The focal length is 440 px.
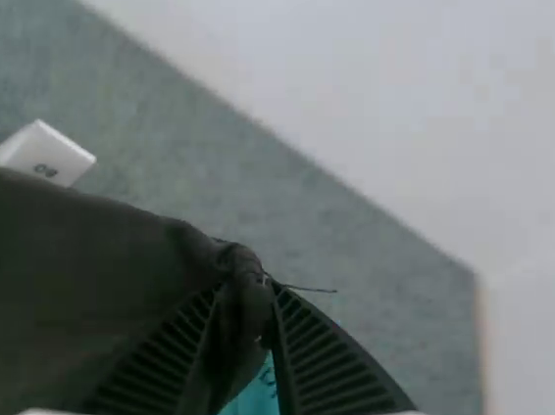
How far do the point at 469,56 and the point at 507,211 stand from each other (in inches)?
9.48

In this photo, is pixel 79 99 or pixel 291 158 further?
pixel 291 158

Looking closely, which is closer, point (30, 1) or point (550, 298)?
point (30, 1)

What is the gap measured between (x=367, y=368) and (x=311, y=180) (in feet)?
1.547

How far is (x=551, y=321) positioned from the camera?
0.585m

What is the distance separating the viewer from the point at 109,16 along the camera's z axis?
50.2cm

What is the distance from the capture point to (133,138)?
17.45 inches

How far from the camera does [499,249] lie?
0.659m

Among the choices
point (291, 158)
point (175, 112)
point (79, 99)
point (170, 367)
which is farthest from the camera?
point (291, 158)

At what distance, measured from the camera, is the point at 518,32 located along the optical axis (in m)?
0.442

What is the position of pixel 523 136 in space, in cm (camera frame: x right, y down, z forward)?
(28.9, -8.4, 52.2)

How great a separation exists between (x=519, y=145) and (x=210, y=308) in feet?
1.735

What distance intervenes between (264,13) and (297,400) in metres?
0.468

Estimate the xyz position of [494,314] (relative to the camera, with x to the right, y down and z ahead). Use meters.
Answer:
(0.317, 0.157, 0.645)

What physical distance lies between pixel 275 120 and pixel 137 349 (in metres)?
0.495

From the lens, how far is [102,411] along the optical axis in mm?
78

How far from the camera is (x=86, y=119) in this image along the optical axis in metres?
0.423

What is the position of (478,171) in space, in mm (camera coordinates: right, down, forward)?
(258, -46, 569)

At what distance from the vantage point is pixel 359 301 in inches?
19.89

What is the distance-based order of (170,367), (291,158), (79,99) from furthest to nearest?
(291,158)
(79,99)
(170,367)

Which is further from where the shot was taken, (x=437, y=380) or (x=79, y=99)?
(x=437, y=380)

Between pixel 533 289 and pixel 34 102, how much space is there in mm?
661

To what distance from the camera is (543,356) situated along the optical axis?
0.571 m
